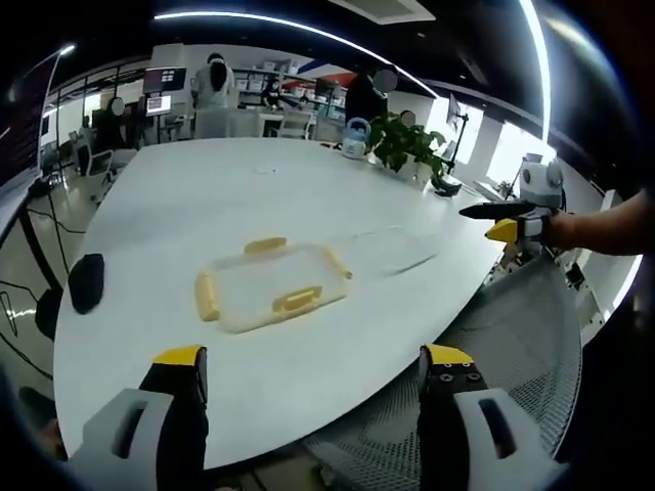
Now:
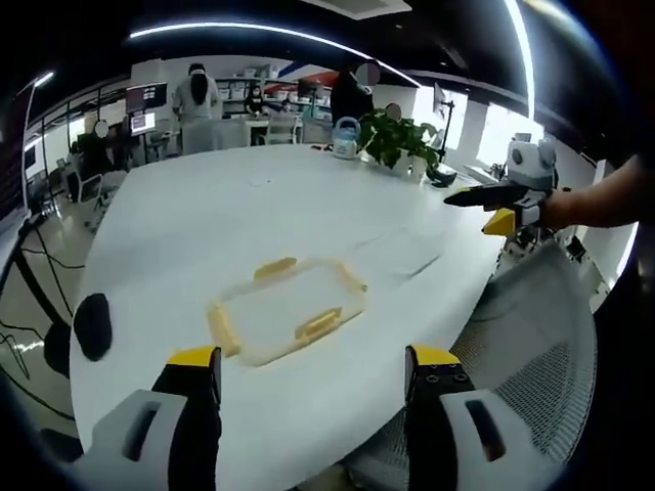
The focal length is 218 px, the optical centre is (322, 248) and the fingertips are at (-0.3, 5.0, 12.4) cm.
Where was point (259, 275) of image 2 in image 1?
[249, 250]
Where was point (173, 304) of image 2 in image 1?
[165, 269]
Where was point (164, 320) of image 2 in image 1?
[154, 283]
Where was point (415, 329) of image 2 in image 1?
[399, 324]
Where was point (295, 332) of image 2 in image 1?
[273, 305]
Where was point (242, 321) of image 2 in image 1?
[226, 290]
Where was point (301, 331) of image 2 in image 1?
[279, 305]
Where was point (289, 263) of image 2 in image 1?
[279, 242]
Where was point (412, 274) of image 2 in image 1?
[401, 270]
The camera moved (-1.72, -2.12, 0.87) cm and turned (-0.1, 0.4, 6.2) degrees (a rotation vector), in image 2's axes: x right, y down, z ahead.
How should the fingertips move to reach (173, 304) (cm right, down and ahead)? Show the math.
Same point in image 1: (165, 269)
Lens distortion: too large to triangulate
Estimated depth ≈ 22.1 cm
Right of the camera ≈ -18.8 cm
Down from the camera ≈ 7.1 cm
From the fingertips = (right, down, depth) - fingertips = (-18.8, 7.1, 22.1) - (-0.3, 5.0, 12.4) = (-18.5, 2.1, 9.7) cm
Is that point where the fingertips would close? no
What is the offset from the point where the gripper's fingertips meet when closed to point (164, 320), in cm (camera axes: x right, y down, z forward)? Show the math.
Same point in image 1: (154, 283)
Lens distortion: too large to triangulate
Estimated depth ≈ 19.9 cm
Right of the camera ≈ -19.0 cm
Down from the camera ≈ 8.7 cm
From the fingertips = (right, down, depth) - fingertips = (-19.0, 8.7, 19.9) - (-0.3, 5.0, 12.4) = (-18.7, 3.7, 7.5) cm
Is that point where the fingertips would close? no
